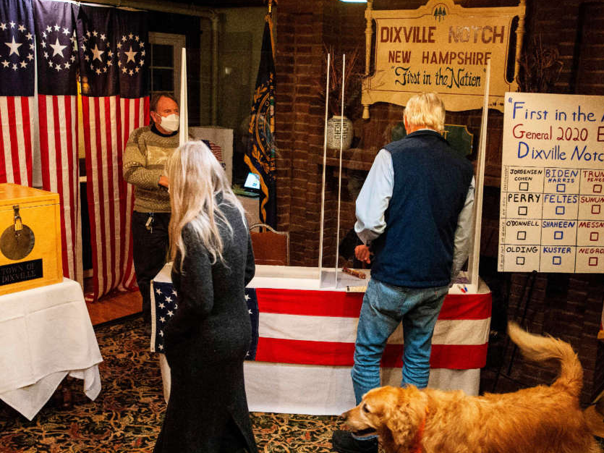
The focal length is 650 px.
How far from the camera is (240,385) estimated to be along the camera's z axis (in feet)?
8.07

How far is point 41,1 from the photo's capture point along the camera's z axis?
16.0ft

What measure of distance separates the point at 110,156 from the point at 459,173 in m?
3.42

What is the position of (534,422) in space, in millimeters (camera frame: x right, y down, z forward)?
(946, 795, 2607)

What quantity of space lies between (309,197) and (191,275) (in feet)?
10.5

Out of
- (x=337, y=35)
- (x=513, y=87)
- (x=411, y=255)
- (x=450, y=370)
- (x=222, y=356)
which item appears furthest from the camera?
(x=337, y=35)

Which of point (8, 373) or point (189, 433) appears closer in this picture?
point (189, 433)

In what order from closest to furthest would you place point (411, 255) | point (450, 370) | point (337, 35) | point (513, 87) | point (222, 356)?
point (222, 356), point (411, 255), point (450, 370), point (513, 87), point (337, 35)

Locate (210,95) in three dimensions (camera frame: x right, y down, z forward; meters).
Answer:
(-0.98, -1.40, 7.02)

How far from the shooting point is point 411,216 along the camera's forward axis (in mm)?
2947

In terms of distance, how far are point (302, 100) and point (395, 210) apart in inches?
96.5

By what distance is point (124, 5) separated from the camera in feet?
18.6

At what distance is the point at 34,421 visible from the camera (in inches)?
139

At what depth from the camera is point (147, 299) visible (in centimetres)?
473

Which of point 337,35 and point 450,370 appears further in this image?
point 337,35

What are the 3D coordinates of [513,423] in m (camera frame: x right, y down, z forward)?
(0.85, 0.79, 2.57)

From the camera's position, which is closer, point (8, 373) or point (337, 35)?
point (8, 373)

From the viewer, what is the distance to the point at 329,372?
3.53 meters

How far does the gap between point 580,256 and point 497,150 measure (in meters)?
1.12

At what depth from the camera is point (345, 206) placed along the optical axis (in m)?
5.39

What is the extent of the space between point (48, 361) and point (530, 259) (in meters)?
2.65

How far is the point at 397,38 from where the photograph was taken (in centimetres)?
479

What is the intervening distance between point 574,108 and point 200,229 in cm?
230
